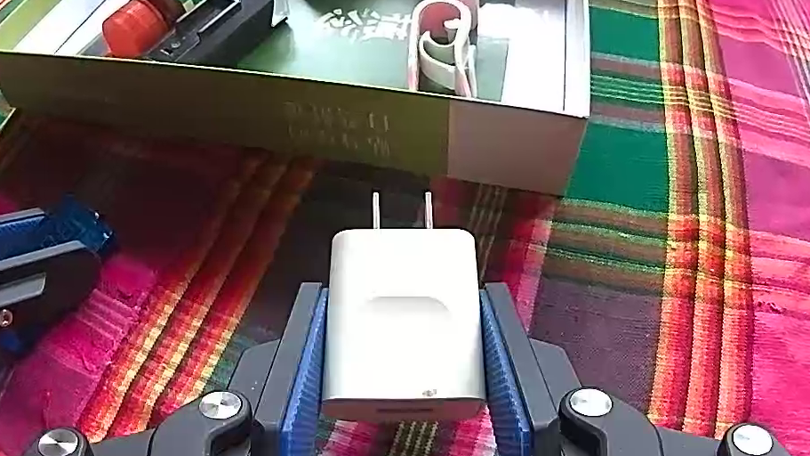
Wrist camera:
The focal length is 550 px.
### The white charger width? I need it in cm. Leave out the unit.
3.1

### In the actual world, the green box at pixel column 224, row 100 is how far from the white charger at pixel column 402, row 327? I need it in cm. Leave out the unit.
9.7

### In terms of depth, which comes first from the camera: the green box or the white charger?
white charger

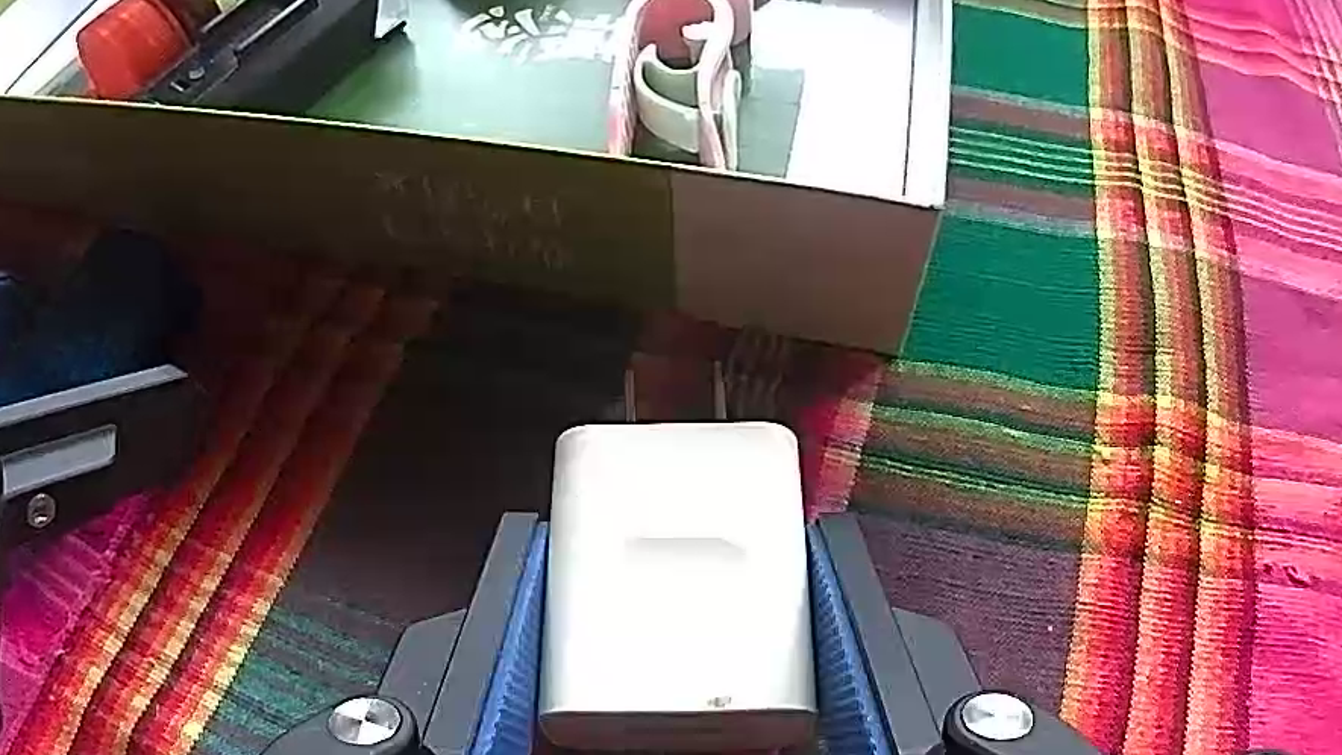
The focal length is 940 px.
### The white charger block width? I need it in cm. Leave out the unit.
3.1

